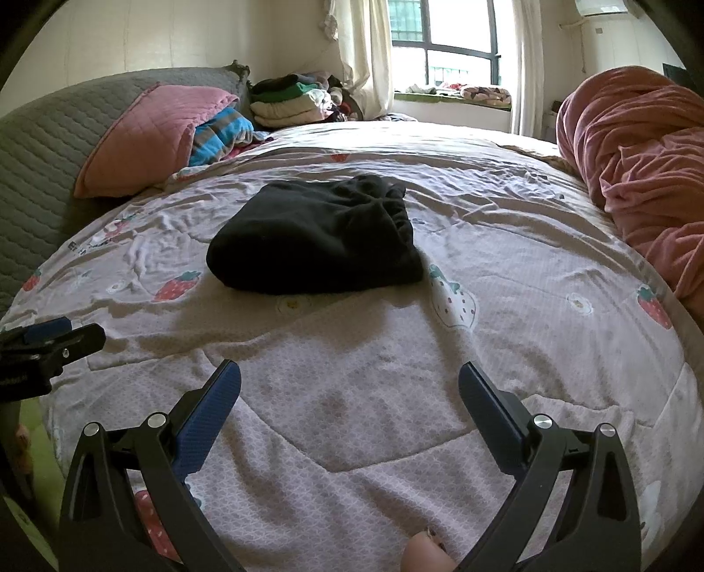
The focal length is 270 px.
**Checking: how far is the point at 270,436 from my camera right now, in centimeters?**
About 13.4 cm.

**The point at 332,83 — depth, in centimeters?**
About 193.0 cm.

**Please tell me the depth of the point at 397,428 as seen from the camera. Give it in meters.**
About 0.137 m.

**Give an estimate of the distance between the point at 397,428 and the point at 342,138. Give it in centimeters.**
About 107.5 cm.

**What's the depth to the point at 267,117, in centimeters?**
About 153.4 cm.

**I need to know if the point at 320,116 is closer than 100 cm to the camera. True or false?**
False.

